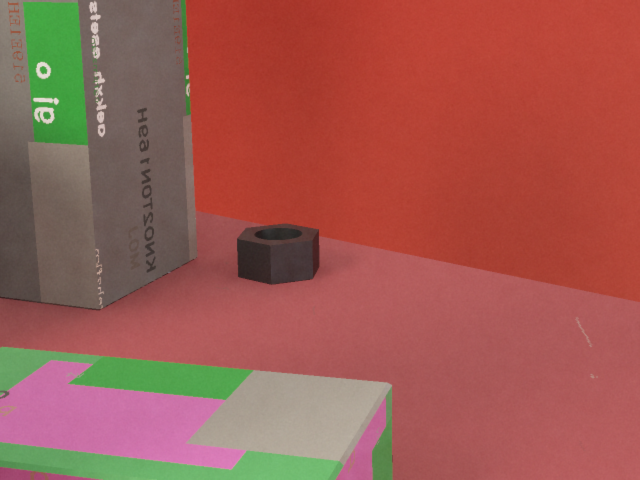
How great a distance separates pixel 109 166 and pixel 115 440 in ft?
0.536

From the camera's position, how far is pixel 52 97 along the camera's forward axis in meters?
0.342

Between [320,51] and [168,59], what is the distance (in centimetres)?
37.9

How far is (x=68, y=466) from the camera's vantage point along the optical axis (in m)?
0.193

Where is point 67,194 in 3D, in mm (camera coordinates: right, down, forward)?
(-77, -14, 348)

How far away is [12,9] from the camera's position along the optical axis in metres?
0.339

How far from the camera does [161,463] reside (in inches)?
7.61

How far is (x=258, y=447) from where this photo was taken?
19.9 centimetres

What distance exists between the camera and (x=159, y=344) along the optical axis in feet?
1.066

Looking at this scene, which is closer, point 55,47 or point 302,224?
point 55,47

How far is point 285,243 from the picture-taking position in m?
0.377

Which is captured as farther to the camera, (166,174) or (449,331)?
(166,174)

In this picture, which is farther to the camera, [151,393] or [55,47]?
[55,47]

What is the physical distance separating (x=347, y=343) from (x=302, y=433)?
0.393 feet

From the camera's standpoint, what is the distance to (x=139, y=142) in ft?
1.205

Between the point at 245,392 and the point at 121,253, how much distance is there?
151 millimetres

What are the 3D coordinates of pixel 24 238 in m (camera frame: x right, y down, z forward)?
(-0.093, 0.000, 0.359)
